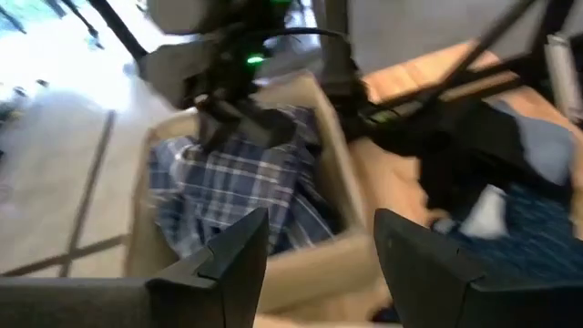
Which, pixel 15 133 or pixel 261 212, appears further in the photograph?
pixel 15 133

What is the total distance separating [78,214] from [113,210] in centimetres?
28.0

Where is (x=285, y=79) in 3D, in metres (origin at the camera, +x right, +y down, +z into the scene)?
(-0.015, -0.147, 0.495)

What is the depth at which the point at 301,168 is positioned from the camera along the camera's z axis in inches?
14.83

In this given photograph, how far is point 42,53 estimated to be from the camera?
356.1cm

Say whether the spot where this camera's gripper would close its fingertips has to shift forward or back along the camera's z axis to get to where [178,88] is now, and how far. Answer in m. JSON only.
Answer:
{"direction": "forward", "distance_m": 0.144}

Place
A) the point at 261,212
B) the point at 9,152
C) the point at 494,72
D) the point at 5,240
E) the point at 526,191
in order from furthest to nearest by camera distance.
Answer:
the point at 9,152
the point at 5,240
the point at 494,72
the point at 526,191
the point at 261,212

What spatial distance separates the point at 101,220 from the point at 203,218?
1.839 m

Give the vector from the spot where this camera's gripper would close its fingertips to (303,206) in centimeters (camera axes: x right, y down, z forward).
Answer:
(0.1, 2.9, 25.4)

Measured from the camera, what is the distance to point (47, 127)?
2707 millimetres

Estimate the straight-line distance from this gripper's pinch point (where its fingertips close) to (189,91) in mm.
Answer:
201

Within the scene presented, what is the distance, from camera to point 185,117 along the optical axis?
0.498 meters

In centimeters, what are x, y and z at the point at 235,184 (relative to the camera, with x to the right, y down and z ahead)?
(-7.2, 2.1, 36.2)

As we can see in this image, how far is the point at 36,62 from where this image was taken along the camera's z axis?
350.1 cm

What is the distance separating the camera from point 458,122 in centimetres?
40.1

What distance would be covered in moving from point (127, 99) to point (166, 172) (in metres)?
2.611

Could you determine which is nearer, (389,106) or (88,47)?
(389,106)

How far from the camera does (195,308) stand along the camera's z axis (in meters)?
0.046

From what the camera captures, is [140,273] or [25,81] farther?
[25,81]

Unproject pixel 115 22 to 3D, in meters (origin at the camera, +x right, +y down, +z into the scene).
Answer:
(-1.493, -1.207, 2.429)

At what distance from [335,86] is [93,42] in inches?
158.26

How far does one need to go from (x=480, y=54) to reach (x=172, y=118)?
54.7 centimetres

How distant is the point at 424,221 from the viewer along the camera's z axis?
48.4 centimetres

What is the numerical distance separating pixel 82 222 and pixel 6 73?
2.883 metres

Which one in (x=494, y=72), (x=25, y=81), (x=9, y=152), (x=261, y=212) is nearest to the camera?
(x=261, y=212)

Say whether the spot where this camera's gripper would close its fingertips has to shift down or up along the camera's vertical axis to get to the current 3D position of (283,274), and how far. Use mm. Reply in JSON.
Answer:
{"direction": "down", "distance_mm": 101}

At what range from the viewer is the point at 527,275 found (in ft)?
1.053
